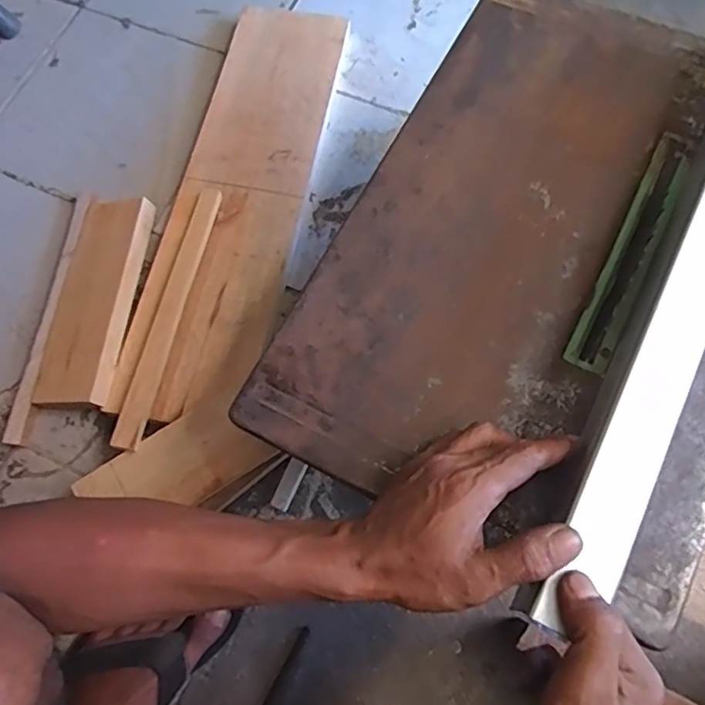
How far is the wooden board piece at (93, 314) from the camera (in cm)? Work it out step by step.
Opposite edges: (122, 199), (67, 404)
Actual size ≈ 25.1 cm
Apparent size = √((122 - 67)² + (404 - 199)²) = 212 px
Focal length ≈ 590 px
Distance = focal length · actual size / apparent size = 590 · 25.1 / 212 = 69.9 cm
